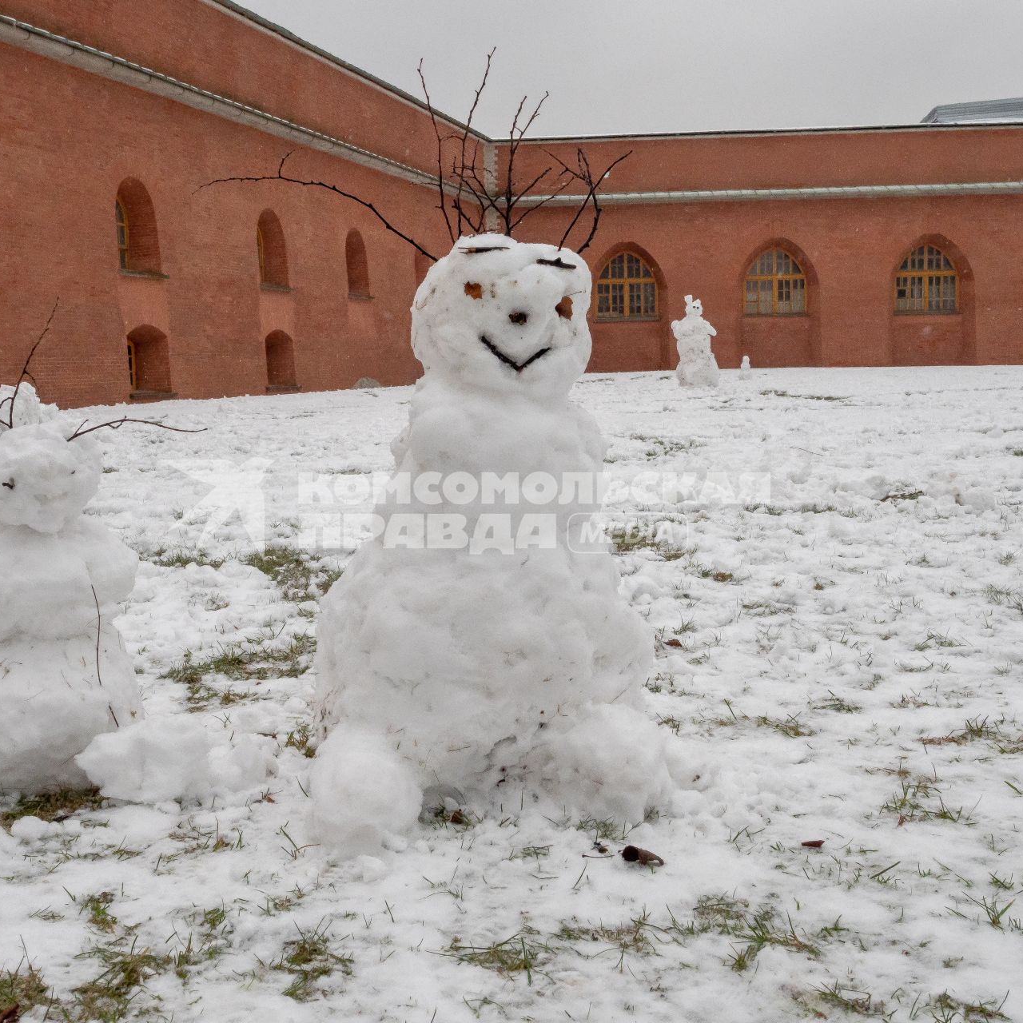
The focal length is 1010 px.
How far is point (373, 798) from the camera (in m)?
2.643
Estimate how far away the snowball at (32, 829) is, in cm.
273.4
